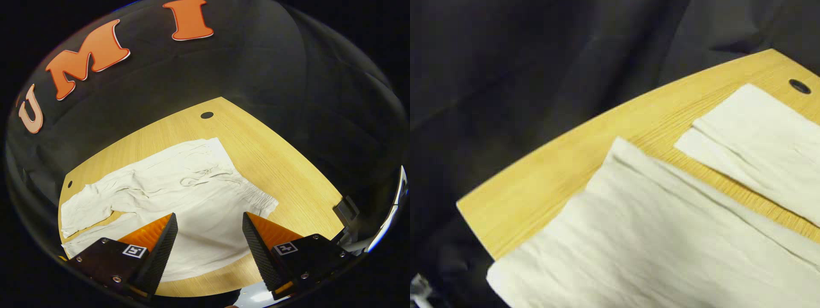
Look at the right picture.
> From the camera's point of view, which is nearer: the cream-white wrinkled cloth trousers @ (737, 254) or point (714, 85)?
The cream-white wrinkled cloth trousers @ (737, 254).
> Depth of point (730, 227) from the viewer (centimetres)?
~28.1 centimetres.
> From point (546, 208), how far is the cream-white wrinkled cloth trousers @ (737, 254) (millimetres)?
~208 millimetres.
